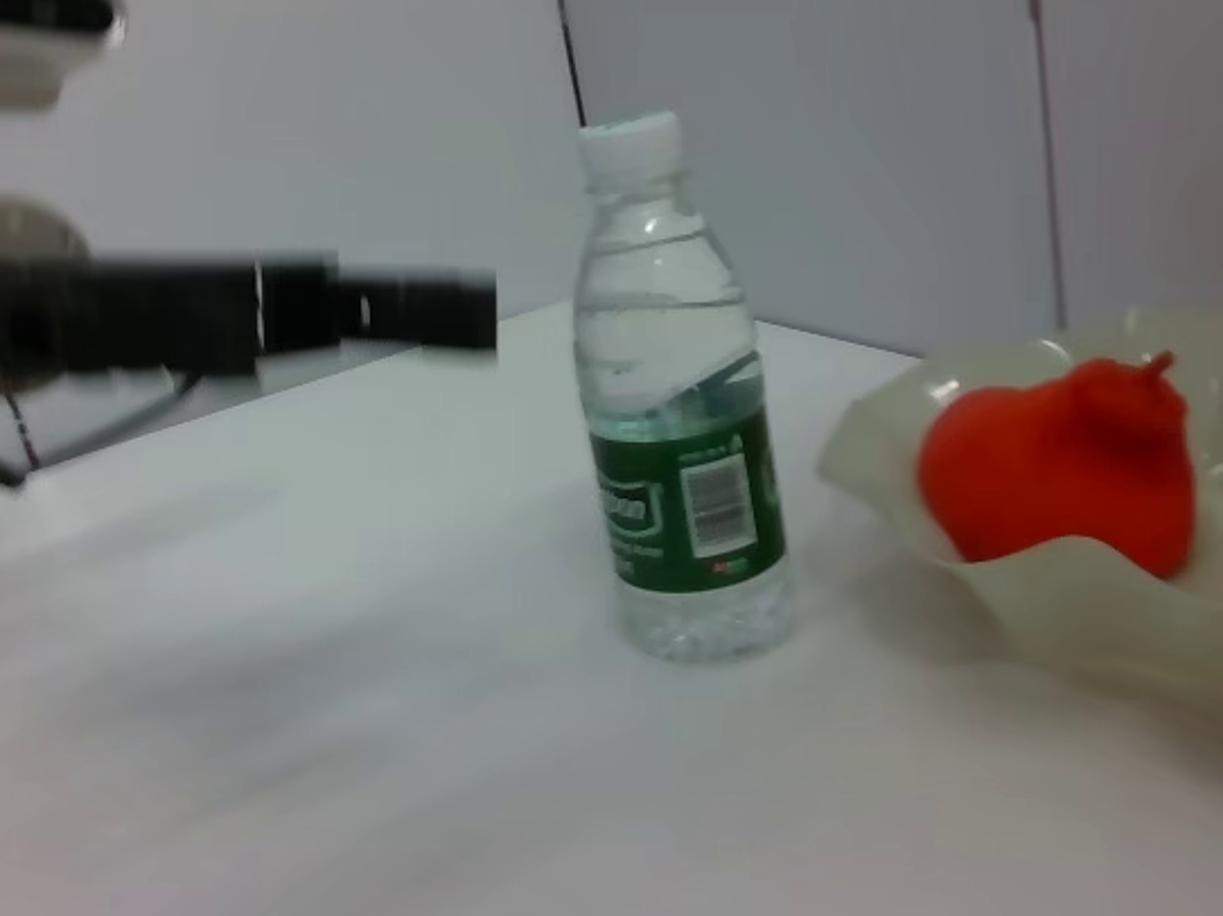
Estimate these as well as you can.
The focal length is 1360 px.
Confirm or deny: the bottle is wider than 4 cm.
Yes
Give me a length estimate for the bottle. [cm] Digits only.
17.6
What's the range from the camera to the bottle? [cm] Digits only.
42.6
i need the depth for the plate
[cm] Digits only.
47.9
